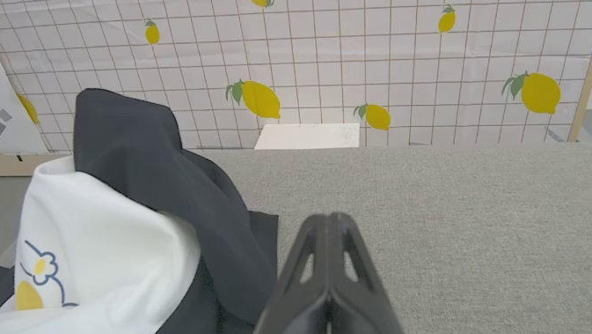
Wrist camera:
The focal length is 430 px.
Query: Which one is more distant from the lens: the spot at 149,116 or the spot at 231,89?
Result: The spot at 231,89
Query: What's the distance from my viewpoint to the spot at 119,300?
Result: Around 21 cm
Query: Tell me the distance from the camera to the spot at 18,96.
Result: Around 99 cm
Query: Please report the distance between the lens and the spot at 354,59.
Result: Around 86 cm
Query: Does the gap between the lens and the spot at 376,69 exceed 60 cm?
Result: Yes
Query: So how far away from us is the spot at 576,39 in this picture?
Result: Around 78 cm
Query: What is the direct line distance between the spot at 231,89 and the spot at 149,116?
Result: Around 69 cm
